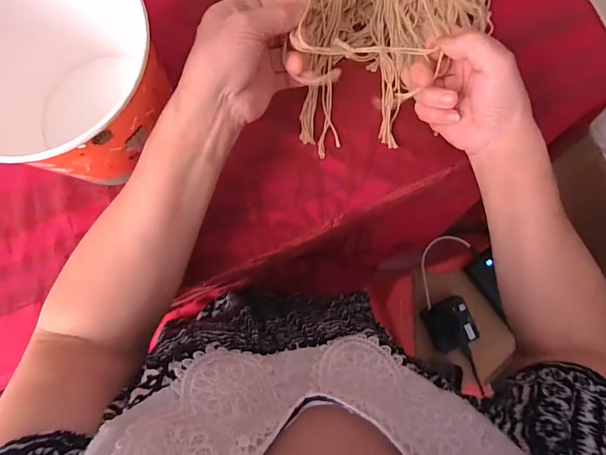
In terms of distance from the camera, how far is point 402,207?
69.5cm

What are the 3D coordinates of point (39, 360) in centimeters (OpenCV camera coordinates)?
(-18.2, 9.2, 27.7)

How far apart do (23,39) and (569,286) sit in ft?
1.683

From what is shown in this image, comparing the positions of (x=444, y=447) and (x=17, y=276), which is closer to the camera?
(x=444, y=447)

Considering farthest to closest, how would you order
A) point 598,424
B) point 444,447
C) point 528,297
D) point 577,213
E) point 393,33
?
point 577,213
point 393,33
point 528,297
point 598,424
point 444,447

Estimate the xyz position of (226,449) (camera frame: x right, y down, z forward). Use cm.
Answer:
(-4.2, 12.1, 21.8)

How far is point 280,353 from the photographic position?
307 mm

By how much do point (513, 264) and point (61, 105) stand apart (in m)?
0.460

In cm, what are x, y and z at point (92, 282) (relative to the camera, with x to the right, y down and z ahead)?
(-15.2, 3.9, 28.9)

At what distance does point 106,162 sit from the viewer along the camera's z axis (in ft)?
1.039

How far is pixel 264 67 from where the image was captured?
1.084ft

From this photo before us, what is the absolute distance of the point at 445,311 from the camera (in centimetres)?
67.8

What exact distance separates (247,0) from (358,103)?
0.462ft

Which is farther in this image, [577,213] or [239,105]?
[577,213]

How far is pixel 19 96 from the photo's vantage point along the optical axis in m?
0.363

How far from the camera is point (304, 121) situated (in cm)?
39.8

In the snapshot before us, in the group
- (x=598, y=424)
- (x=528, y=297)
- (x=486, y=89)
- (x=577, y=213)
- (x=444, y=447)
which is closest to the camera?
(x=444, y=447)

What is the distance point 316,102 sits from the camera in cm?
40.2

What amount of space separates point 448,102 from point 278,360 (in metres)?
0.254

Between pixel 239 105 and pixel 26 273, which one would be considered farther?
pixel 26 273

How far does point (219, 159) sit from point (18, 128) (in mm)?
213

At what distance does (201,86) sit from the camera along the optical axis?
28.4cm

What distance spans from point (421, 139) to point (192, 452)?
0.336m
